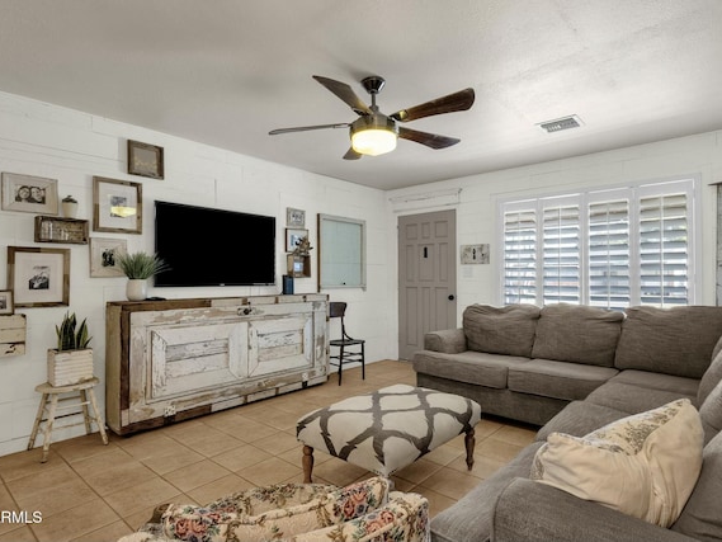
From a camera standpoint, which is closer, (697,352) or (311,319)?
(697,352)

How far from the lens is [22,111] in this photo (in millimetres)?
2891

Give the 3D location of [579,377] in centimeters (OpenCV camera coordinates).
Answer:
(160, 78, 297)

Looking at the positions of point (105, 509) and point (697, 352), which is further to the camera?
point (697, 352)

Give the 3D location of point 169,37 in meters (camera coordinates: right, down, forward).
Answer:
(-1.06, -1.29, 2.20)

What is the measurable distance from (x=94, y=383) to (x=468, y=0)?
340cm

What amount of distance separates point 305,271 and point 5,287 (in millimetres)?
2766

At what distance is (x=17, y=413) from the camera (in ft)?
9.35

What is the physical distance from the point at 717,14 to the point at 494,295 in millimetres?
3344

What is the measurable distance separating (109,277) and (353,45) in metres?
2.65

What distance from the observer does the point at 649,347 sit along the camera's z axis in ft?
10.4

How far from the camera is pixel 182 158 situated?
12.5 feet

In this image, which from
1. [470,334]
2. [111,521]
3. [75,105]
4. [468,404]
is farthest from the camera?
[470,334]

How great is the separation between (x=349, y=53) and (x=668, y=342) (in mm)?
3107

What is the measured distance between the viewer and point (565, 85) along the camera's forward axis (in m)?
2.79

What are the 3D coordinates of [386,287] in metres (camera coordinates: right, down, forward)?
(0.38, 0.25, 6.11)

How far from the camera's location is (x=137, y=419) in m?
3.09

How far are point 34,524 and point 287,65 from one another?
2864mm

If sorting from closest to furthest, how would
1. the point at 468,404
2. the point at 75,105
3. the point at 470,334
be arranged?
1. the point at 468,404
2. the point at 75,105
3. the point at 470,334

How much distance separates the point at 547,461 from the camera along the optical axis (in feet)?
3.43

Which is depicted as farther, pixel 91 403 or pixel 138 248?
pixel 138 248

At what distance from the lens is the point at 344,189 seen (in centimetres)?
548

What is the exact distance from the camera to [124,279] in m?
3.41
